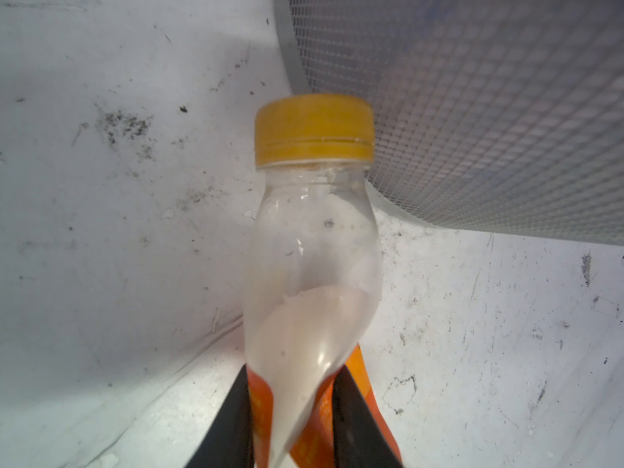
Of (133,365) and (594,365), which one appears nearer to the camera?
(133,365)

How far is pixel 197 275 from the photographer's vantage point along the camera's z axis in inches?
4.51

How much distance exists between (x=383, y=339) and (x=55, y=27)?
20.1cm

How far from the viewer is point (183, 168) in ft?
0.36

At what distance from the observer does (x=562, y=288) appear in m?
0.23

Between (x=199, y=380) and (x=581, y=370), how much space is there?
320 mm

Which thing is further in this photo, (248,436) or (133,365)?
(133,365)

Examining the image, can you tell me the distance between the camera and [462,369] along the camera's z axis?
18.6cm

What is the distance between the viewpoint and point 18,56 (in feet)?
0.29

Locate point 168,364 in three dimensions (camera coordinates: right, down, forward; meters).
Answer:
(-0.062, 0.053, 0.111)

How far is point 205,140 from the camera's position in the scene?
0.11m

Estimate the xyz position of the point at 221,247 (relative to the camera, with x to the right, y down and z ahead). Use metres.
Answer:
(-0.042, 0.006, 0.119)

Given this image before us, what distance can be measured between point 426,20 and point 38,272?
0.479ft

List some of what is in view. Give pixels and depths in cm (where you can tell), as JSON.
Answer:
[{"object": "orange-labelled bottle", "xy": [312, 250]}, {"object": "bin", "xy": [515, 121], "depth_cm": 6.8}, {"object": "yellow cap", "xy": [314, 129], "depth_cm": 7.2}]

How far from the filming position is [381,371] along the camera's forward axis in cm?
15.8

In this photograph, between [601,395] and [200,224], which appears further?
[601,395]

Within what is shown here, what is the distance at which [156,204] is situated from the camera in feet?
0.35

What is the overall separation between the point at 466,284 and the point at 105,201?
0.21 m
